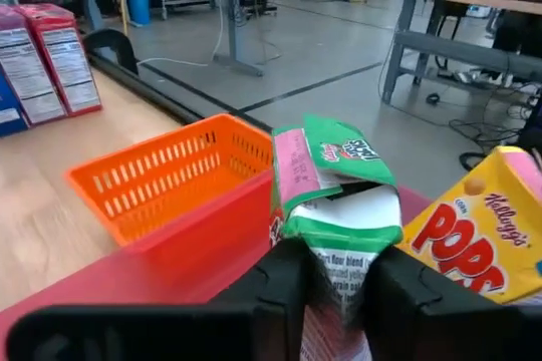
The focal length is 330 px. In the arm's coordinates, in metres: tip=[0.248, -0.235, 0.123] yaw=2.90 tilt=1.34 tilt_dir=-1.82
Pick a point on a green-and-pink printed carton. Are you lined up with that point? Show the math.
Green-and-pink printed carton: pixel (328, 170)
Going straight down, the gripper lands at: (325, 237)
Gap right in the image ≈ -0.002 m
Gap up in the image ≈ -0.003 m
Image right, in the arm's axes = (cos(yaw), sin(yaw)) = (cos(2.90), sin(2.90)) = (-0.971, 0.239)
Image up, in the arm's axes = (-sin(yaw), cos(yaw)) = (-0.239, -0.971)
Move = gap right × image right + gap up × image up = -0.002 × (-0.971, 0.239) + (-0.003) × (-0.239, -0.971) = (0.003, 0.002) m
New position = tip + move = (0.248, -0.235) + (0.003, 0.002) = (0.251, -0.233) m
Length of the move = √(0.003² + 0.002²) = 0.004 m
Lined up (within 0.02 m)? 0.004 < 0.02, so yes
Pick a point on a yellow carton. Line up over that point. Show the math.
Yellow carton: pixel (494, 231)
Going straight down, the gripper lands at: (325, 237)
Gap right in the image ≈ 0.081 m
Gap up in the image ≈ 0.028 m
Image right, in the arm's axes = (cos(yaw), sin(yaw)) = (cos(2.90), sin(2.90)) = (-0.971, 0.239)
Image up, in the arm's axes = (-sin(yaw), cos(yaw)) = (-0.239, -0.971)
Move = gap right × image right + gap up × image up = 0.081 × (-0.971, 0.239) + 0.028 × (-0.239, -0.971) = (-0.085, -0.008) m
New position = tip + move = (0.248, -0.235) + (-0.085, -0.008) = (0.163, -0.243) m
Length of the move = √((-0.085)² + (-0.008)²) = 0.085 m
Lined up before the move (within 0.02 m)? 0.085 ≥ 0.02, so no
